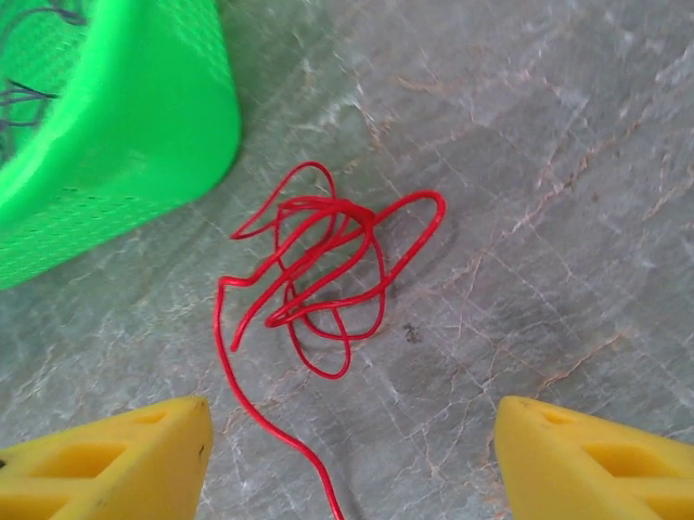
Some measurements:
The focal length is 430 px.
Q: Find a green basket. Give the pixel, then the depth in cm. Don't guess: give absent if it isn't shown.
A: (131, 131), 13.2 cm
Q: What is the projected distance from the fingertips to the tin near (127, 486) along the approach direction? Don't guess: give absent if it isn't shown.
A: absent
